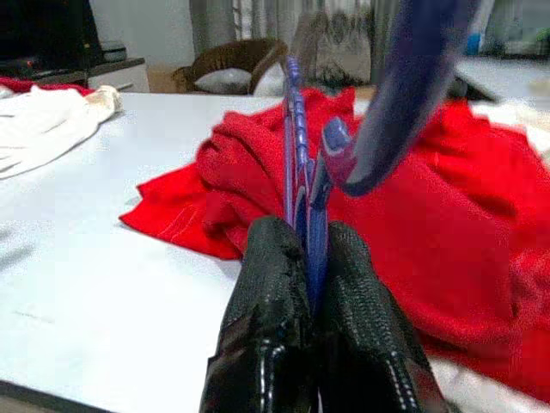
[request] Find the distance between the spot at pixel (436, 313) and the camera. (Unit: centimetres) Digits only.
[reply] 16.2
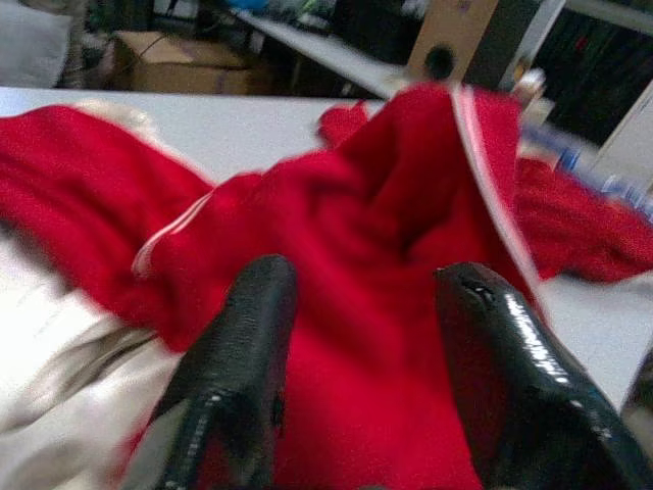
[request] Find the distance between the spot at pixel (98, 415) and the camera. (Unit: centimetres) Digits only.
[reply] 16.0
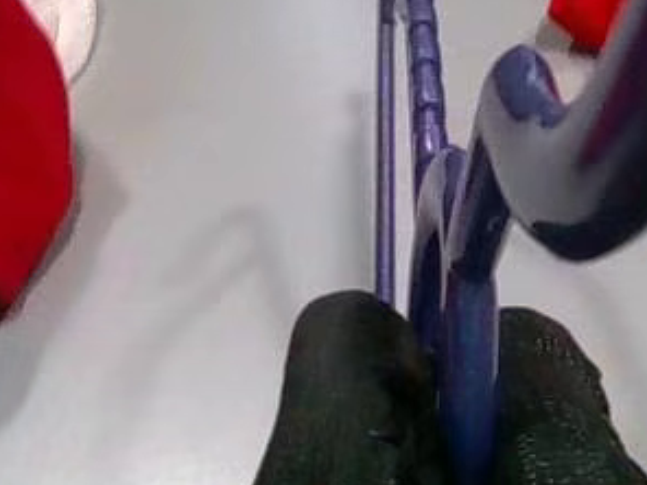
[request] Find the distance between the spot at pixel (597, 31) and the camera. (Unit: centimetres) Digits only.
[reply] 31.4
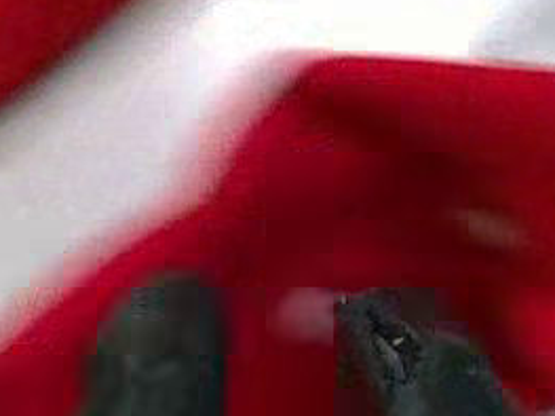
[request] Find the distance between the spot at pixel (492, 26) and the camera. (Unit: centimetres) Digits only.
[reply] 28.2
